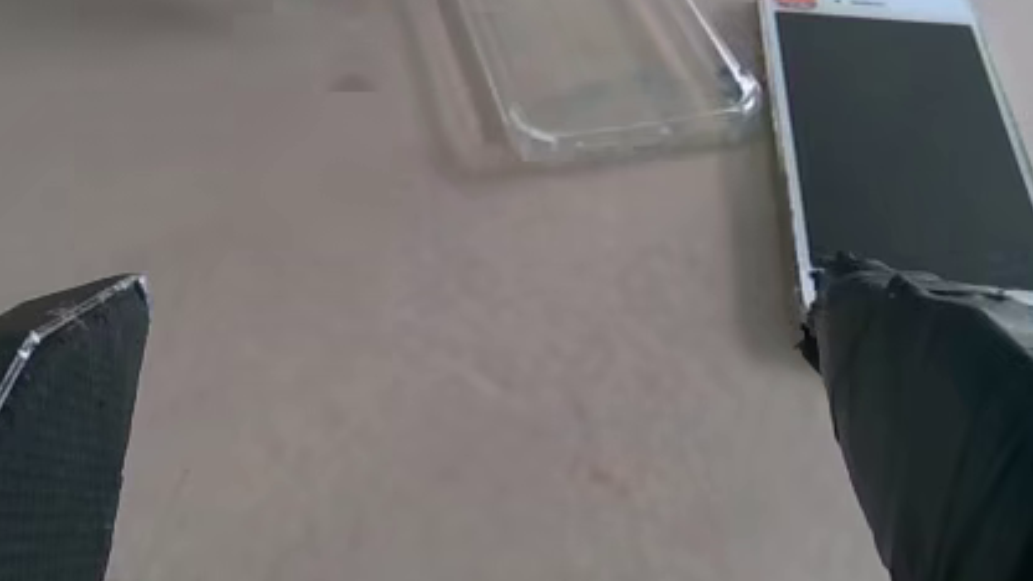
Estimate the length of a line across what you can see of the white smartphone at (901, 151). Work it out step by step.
True span: about 5.6 cm
Endpoints: (782, 169), (1016, 135)
Apparent span = sqrt((1016 - 782)^2 + (169 - 135)^2) = 236 px
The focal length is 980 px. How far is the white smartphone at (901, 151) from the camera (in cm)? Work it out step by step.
Distance = focal length * true span / apparent span = 980 * 5.6 / 236 = 23.3 cm
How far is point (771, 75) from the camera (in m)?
0.242
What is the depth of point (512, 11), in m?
0.268
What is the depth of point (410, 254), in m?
0.213
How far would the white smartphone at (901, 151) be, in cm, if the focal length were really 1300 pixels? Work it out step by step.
Distance = focal length * true span / apparent span = 1300 * 5.6 / 236 = 30.8 cm
